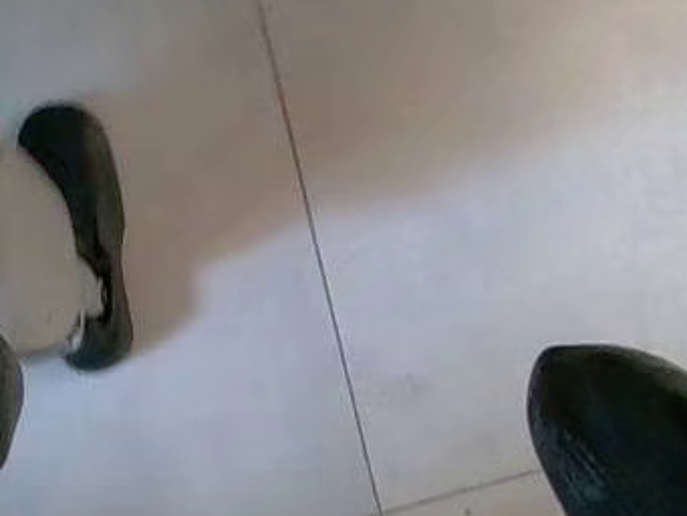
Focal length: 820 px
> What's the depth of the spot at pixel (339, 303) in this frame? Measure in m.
0.611 meters
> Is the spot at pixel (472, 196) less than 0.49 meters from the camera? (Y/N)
N
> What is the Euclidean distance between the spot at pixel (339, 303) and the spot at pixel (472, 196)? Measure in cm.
12.4 centimeters
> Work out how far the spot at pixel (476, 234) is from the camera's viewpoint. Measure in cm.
62.3 centimeters
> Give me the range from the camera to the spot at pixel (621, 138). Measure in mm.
629 millimeters
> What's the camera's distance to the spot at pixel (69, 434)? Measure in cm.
59.3 centimeters
